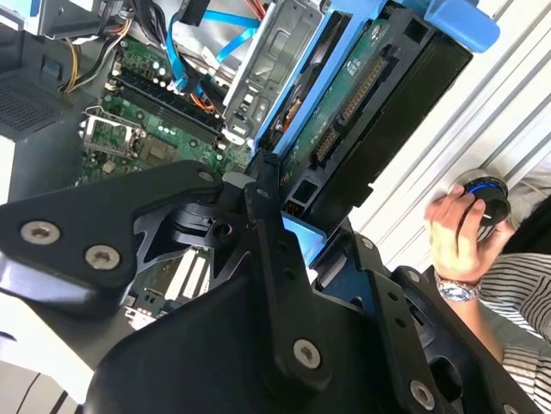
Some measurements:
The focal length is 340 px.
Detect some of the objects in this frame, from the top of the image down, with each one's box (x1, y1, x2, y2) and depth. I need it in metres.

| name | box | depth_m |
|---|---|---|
| green circuit board | [281, 20, 390, 192] | 0.121 |
| green circuit board | [82, 95, 251, 183] | 0.453 |
| silver wristwatch | [435, 272, 481, 303] | 0.516 |

